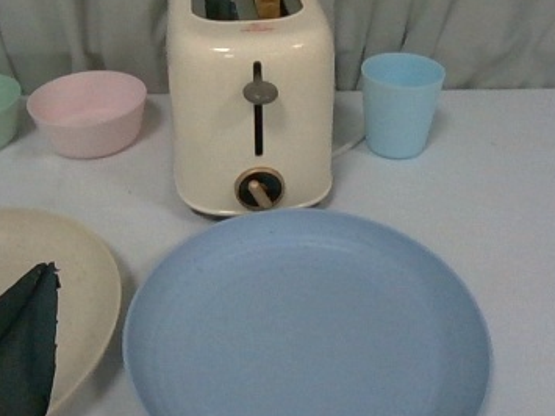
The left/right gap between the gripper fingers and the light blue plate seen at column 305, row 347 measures 0.037 m right.
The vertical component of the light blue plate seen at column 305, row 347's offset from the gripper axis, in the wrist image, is 0.254 m down.
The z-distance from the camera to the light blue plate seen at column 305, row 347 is 0.401 m.
